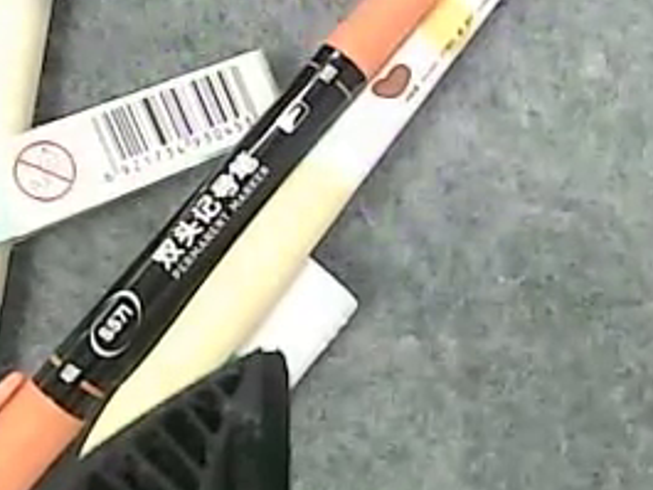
- point column 550, row 316 camera depth: 215 millimeters.
- sensor-to-point column 107, row 161 distance: 189 millimeters.
- 3D dist point column 543, row 129 to point column 156, row 80: 76 millimeters.
- point column 531, row 486 z-depth: 213 millimeters.
- depth at point column 388, row 257: 213 millimeters.
